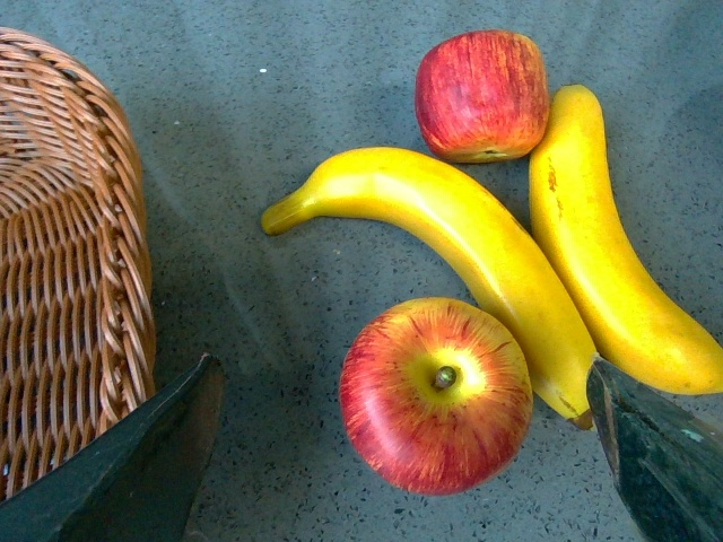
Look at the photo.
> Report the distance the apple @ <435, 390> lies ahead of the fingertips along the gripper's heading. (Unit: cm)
3.9
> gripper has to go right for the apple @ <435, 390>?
yes
